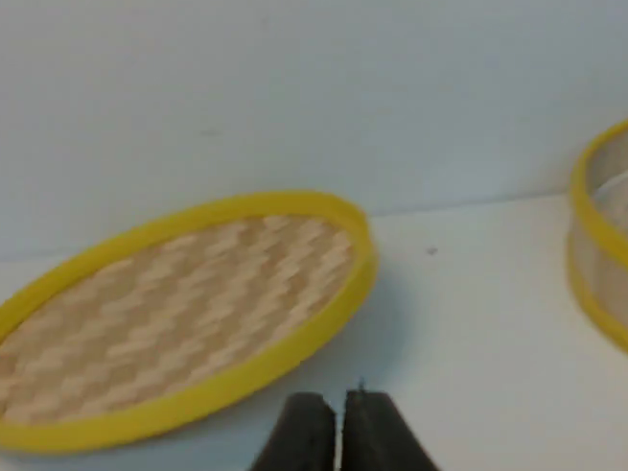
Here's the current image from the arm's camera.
Between the spot at pixel (476, 118) and the spot at pixel (217, 121), how far is it (centimeters)? Answer: 18.6 centimetres
The spot at pixel (608, 459) closer than the spot at pixel (558, 268)? Answer: yep
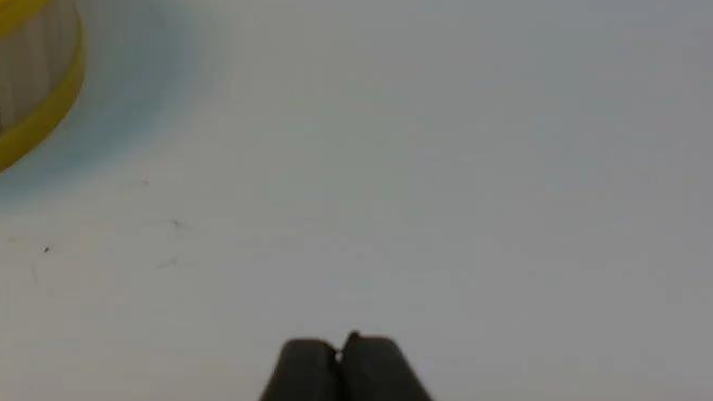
Between the spot at pixel (431, 83) and the spot at pixel (381, 316), how far is it (centimeters)? Answer: 15.8 centimetres
The spot at pixel (381, 316) closer than the spot at pixel (510, 23)? Answer: yep
